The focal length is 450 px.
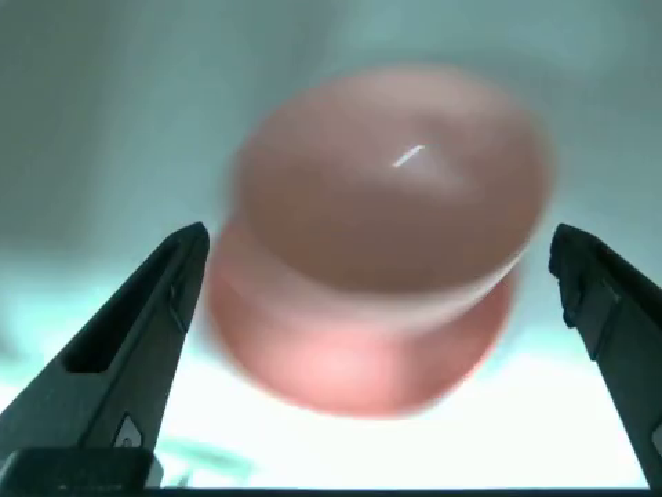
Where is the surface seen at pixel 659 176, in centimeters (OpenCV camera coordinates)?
(16.0, -3.5, 20.9)

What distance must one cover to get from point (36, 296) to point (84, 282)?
0.090 feet

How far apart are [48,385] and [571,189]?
0.23 m

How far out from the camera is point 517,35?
27.5 cm

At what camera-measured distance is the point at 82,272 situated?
268mm

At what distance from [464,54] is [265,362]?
0.726 ft

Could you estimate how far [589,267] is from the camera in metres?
0.10

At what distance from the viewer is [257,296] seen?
8.98 inches

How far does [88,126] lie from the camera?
0.32 meters

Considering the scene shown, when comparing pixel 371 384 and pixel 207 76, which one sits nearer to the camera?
pixel 371 384

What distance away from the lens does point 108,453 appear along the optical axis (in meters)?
0.06

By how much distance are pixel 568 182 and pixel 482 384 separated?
112 millimetres

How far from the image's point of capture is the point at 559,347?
0.612 feet

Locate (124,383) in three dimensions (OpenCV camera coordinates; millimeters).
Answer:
(-34, 23, 76)

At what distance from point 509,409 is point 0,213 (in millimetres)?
313

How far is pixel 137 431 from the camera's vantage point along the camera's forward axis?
3.19 inches

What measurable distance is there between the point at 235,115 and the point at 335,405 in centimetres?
19.9

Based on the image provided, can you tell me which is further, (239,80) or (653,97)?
(239,80)

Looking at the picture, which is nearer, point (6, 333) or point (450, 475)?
point (450, 475)

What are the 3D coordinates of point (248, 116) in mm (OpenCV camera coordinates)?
(-53, -86, 298)

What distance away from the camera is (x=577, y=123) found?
0.23m
